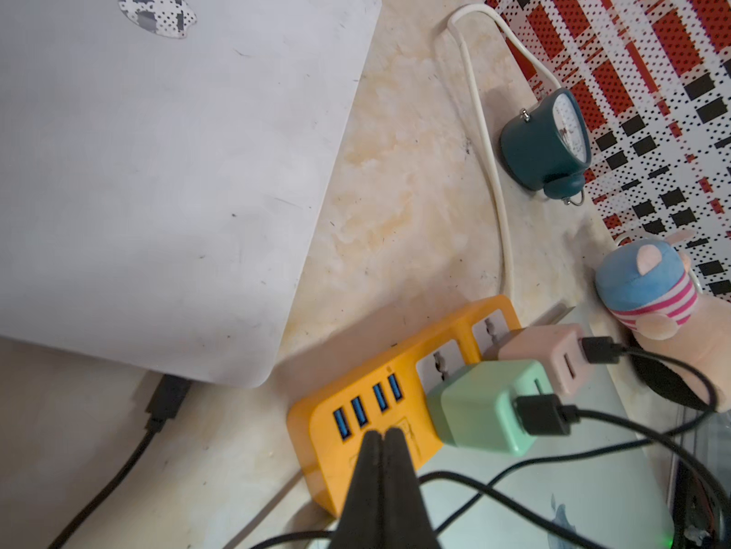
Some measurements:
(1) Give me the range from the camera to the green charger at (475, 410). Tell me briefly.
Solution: Relative to the camera, the green charger at (475, 410) sits at a depth of 12.8 centimetres.
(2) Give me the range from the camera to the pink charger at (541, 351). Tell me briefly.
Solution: Relative to the camera, the pink charger at (541, 351) sits at a depth of 15.4 centimetres.
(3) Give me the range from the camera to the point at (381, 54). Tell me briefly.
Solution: Relative to the camera, the point at (381, 54) sits at a depth of 26.3 centimetres.
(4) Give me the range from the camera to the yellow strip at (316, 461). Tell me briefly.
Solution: Relative to the camera, the yellow strip at (316, 461) sits at a depth of 12.9 centimetres.
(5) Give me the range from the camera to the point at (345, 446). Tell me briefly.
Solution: Relative to the camera, the point at (345, 446) sits at a depth of 13.3 centimetres.
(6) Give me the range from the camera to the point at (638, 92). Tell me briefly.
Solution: Relative to the camera, the point at (638, 92) sits at a depth of 38.7 centimetres.
